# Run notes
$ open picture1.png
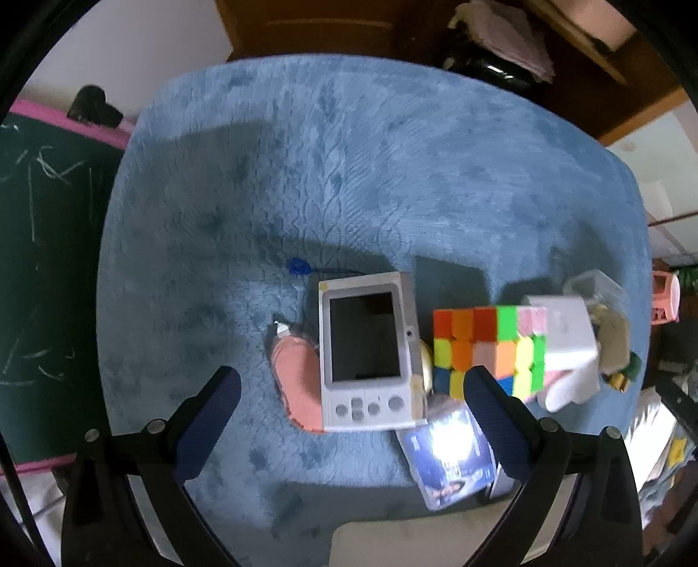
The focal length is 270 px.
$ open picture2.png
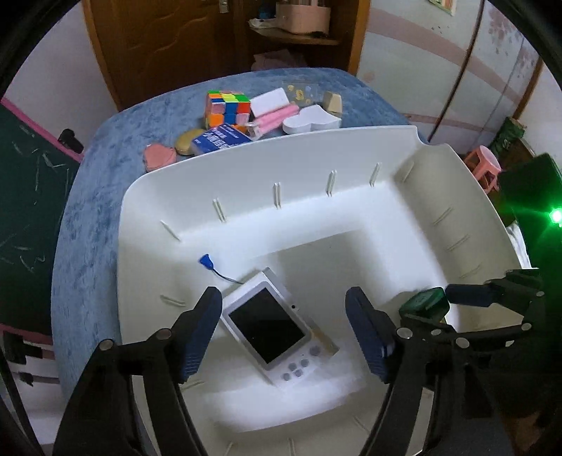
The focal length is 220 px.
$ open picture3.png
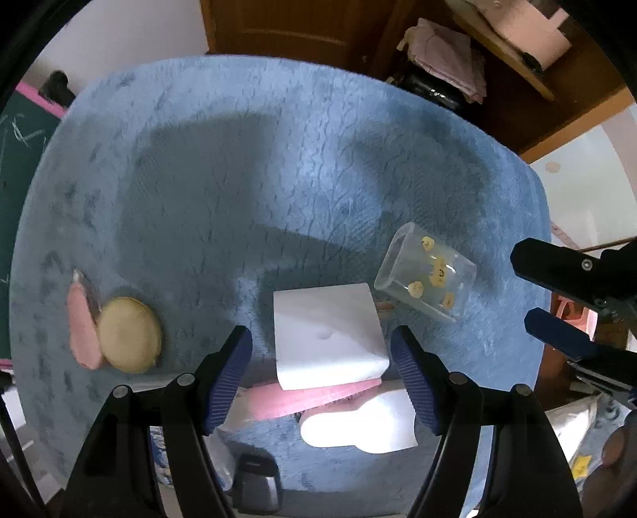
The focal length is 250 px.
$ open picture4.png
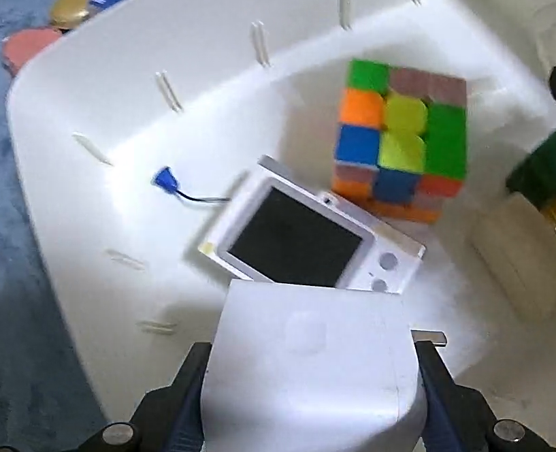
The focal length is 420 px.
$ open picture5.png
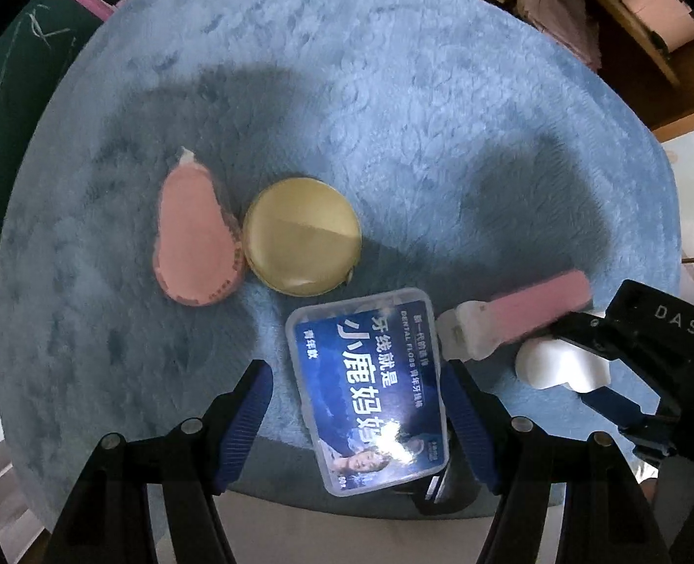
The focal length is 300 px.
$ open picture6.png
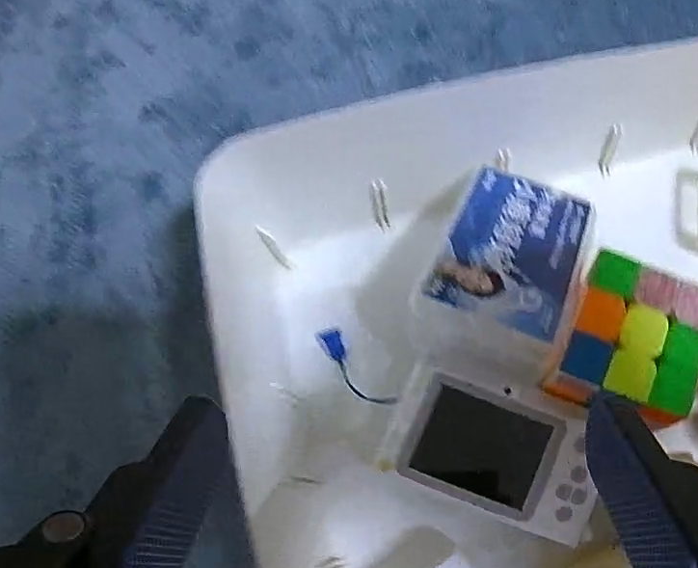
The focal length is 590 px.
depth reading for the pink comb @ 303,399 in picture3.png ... 122 mm.
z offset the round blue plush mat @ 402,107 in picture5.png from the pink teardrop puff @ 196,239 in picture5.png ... 23 mm.
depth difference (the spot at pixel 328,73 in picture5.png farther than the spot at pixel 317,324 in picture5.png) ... 33 mm.
